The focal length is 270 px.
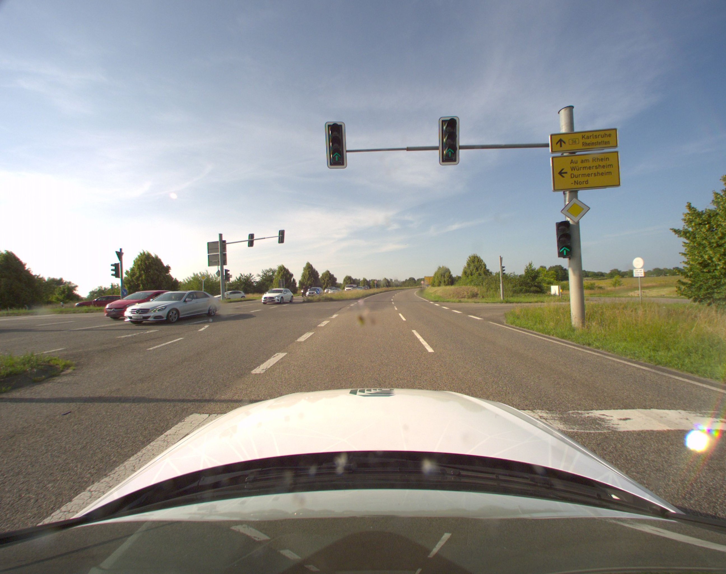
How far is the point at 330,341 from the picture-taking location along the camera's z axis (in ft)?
25.2

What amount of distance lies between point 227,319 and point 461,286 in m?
27.4

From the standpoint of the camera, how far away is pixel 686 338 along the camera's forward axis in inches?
221

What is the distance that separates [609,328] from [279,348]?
906 cm

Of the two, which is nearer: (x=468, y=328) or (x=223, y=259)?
(x=468, y=328)

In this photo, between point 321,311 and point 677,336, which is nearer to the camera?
point 677,336

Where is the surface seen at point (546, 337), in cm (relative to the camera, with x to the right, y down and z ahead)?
(529, 152, 804)

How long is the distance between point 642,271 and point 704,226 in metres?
4.04

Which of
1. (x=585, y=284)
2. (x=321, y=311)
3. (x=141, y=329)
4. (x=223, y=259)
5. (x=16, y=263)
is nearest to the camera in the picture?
(x=141, y=329)

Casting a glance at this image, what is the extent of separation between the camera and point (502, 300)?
23.9m

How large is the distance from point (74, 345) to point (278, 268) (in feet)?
207

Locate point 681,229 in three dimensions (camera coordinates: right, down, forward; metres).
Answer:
(14.44, -2.53, 12.50)

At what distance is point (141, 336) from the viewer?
8782mm

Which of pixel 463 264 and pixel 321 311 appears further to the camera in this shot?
pixel 463 264

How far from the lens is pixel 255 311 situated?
18240 millimetres

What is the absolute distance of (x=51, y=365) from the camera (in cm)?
512

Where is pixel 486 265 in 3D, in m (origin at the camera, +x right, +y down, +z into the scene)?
(19.34, -3.16, 44.31)

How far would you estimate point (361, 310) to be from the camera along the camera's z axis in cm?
1720

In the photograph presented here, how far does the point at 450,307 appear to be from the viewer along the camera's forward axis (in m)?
19.7

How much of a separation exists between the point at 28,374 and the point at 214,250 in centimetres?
2809

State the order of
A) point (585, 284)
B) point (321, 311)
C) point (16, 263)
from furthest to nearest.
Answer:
point (585, 284)
point (16, 263)
point (321, 311)

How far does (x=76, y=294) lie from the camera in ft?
189

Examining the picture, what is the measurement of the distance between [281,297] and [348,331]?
58.0 ft
